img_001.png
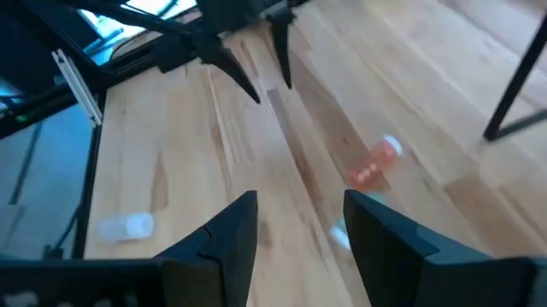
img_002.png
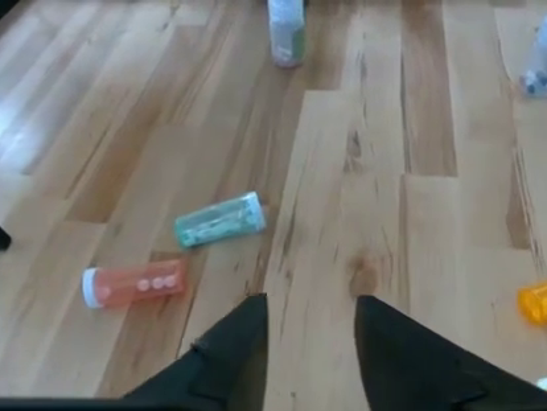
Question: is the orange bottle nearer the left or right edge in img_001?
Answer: right

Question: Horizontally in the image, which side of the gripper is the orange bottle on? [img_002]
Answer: left

